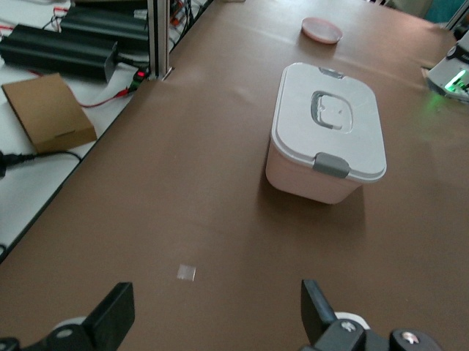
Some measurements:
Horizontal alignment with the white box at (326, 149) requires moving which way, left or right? right
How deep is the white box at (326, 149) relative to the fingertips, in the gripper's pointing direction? approximately 15 inches
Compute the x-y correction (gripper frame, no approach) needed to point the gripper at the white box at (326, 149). right by 7 inches / up by 3 inches
